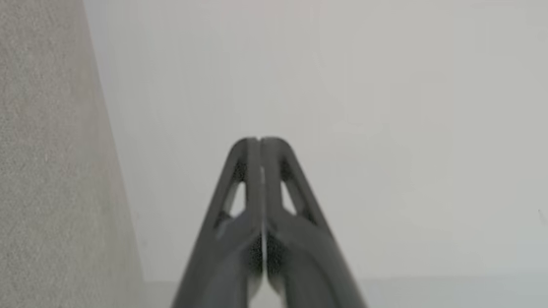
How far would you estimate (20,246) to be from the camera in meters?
0.285

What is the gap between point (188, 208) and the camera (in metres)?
0.771

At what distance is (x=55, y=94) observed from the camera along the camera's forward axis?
1.080ft

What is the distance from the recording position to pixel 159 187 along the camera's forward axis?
739mm

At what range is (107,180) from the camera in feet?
1.494

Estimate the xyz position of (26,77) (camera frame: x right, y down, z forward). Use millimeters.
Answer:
(-149, -46, 284)

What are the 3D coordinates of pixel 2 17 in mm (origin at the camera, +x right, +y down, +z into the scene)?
(-151, -75, 256)

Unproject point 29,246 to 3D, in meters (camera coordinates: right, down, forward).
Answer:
(-0.146, 0.054, 0.295)

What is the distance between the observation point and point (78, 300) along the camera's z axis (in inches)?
14.74

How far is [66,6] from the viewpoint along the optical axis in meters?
0.347

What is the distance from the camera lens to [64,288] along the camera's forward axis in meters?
0.347

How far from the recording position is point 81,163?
0.377 metres
